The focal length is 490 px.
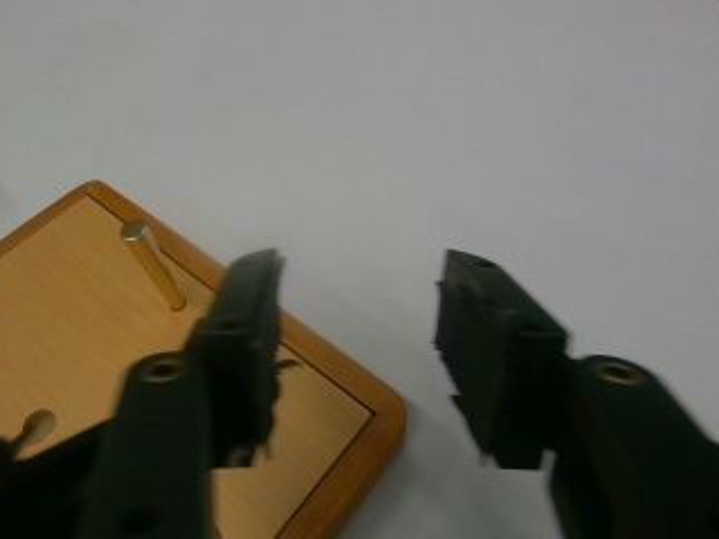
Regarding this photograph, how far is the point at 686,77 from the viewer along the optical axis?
10.43 inches

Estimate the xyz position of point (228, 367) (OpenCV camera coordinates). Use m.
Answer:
(-0.020, 0.015, 0.074)

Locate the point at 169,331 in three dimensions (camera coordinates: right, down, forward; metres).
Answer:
(-0.064, 0.021, 0.159)

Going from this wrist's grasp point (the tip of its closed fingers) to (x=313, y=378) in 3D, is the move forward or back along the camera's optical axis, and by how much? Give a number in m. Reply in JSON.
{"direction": "forward", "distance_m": 0.035}

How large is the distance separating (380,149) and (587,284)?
11.1cm

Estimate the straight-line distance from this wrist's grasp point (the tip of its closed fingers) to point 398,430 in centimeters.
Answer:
4.8

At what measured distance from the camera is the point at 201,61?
0.986 ft

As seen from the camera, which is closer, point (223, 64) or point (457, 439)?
point (457, 439)

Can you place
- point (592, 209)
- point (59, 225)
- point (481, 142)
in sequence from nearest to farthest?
point (59, 225) → point (592, 209) → point (481, 142)

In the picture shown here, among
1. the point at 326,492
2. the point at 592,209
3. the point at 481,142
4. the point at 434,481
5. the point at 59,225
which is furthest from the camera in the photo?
the point at 481,142

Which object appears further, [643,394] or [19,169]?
[19,169]

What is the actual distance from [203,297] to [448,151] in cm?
13.7

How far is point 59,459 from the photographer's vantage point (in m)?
0.062

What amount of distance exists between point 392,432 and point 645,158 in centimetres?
17.8

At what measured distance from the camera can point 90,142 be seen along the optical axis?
0.257 m

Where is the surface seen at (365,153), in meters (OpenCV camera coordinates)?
(0.002, -0.057, 0.240)

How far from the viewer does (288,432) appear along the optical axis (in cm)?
13.8

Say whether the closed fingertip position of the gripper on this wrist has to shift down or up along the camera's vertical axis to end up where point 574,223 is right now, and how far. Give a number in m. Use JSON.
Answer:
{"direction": "up", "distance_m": 0.025}

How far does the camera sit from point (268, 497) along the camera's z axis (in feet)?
0.419

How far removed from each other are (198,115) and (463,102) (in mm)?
144

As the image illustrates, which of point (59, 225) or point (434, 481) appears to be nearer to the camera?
point (434, 481)

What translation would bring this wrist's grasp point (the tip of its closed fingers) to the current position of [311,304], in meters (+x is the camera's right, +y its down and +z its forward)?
(-0.017, 0.007, 0.077)

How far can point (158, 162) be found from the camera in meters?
0.244

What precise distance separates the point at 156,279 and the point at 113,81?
0.679 feet

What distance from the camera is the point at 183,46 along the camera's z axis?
315 millimetres

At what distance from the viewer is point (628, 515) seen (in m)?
0.054

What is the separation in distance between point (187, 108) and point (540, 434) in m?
0.257
